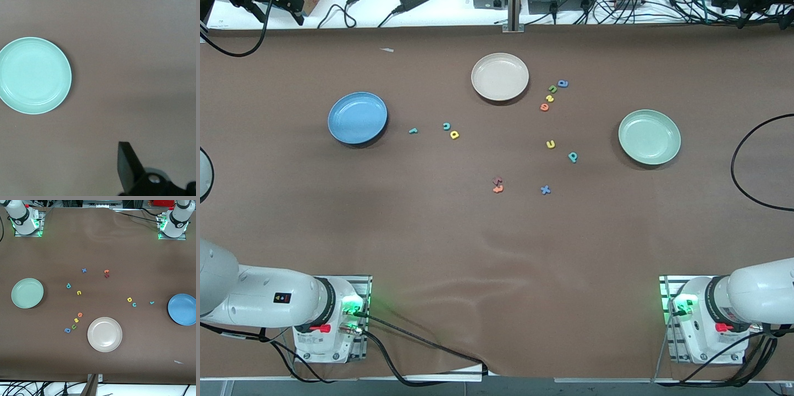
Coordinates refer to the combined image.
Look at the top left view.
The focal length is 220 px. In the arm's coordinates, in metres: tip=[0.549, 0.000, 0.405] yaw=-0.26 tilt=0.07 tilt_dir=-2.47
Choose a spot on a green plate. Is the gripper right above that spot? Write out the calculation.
Green plate: pixel (31, 75)
Where the gripper would land: (70, 63)
Gap right in the picture ≈ -0.099 m
Gap up in the picture ≈ -0.030 m
Picture right, in the arm's axes = (cos(yaw), sin(yaw)) = (cos(-0.26), sin(-0.26)) = (0.966, -0.257)
Picture up, in the arm's axes = (-sin(yaw), cos(yaw)) = (0.257, 0.966)
Move = gap right · picture right + gap up · picture up = -0.099 · (0.966, -0.257) + (-0.030) · (0.257, 0.966) = (-0.103, -0.004) m
Target = tip + move = (0.549, 0.000) + (-0.103, -0.004) = (0.446, -0.004) m
Distance to move = √((-0.103)² + (-0.004)²) = 0.103 m
Lined up (within 0.02 m)? 0.103 ≥ 0.02, so no
